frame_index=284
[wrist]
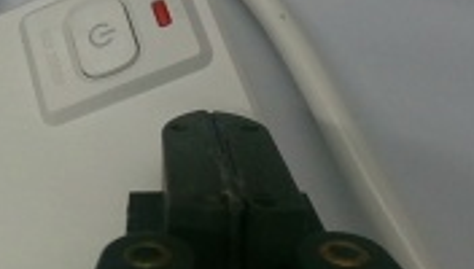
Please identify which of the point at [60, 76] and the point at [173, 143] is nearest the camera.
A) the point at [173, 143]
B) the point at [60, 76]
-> A)
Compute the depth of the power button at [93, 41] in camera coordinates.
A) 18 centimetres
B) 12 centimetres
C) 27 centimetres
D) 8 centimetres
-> B)
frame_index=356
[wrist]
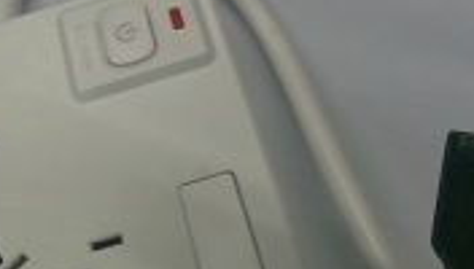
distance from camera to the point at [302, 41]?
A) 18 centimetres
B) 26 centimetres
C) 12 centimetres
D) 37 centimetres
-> A)
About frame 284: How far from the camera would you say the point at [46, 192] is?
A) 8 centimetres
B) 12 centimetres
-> B)
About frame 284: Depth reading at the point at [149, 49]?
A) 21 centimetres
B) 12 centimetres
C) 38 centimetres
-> B)
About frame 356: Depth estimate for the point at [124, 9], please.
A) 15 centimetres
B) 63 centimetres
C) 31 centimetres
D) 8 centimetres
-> A)
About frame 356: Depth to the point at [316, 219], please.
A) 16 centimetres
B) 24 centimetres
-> A)
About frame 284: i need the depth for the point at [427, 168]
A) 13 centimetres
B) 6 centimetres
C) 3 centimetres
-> A)
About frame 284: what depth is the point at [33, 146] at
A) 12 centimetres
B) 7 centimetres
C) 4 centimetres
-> A)
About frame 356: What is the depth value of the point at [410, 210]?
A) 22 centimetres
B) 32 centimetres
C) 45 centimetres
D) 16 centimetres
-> D)
